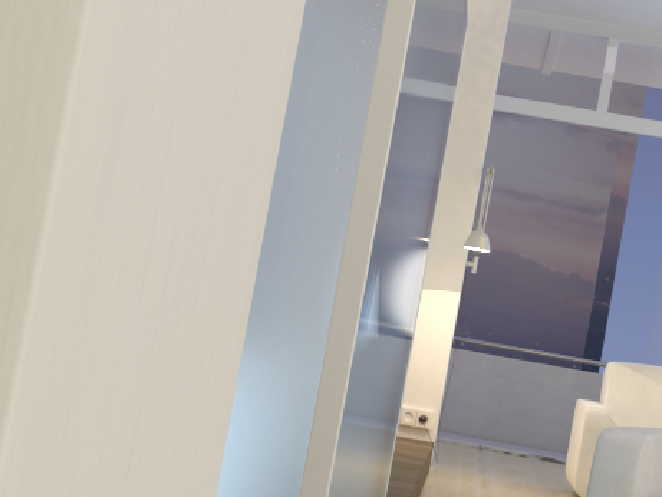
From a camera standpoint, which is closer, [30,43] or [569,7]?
[30,43]

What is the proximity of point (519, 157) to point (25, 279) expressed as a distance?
16178mm

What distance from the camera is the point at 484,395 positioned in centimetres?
1129

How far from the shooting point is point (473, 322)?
1601 centimetres

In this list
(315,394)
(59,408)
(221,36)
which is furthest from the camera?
(315,394)

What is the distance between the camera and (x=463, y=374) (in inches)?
446

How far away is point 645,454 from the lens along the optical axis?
3.37 meters

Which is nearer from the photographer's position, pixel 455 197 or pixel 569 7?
pixel 455 197

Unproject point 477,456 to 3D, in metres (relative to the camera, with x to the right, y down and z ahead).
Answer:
(1.09, 1.54, 9.38)

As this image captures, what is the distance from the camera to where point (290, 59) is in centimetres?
71

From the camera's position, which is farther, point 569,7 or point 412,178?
point 569,7

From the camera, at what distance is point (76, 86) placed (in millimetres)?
378

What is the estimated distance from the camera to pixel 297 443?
1691 mm

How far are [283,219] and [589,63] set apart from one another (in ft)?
33.2

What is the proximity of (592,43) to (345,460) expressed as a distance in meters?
9.30

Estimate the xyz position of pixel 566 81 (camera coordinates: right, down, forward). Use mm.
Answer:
(3210, -2277, 17276)

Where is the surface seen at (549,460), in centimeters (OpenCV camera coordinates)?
(175, 170, 1008)

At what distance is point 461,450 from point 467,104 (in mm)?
3089

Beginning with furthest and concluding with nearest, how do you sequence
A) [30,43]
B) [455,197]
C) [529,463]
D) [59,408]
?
[529,463]
[455,197]
[59,408]
[30,43]

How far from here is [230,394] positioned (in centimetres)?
70

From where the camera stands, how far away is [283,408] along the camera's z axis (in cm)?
170

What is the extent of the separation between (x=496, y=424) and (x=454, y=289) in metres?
3.85

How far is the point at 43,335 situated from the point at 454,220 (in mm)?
7420
